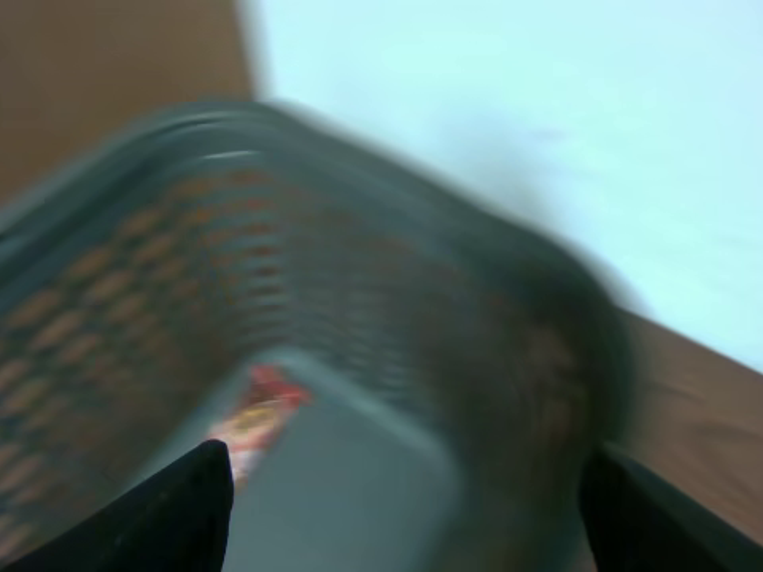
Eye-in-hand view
Q1. What's the camera's distance to the grey basket at pixel (232, 245)?
A1. 0.386 m.

Q2. How far do I shift left or right to line up with the grey basket at pixel (232, 245)?
A2. 0.128 m to the left.

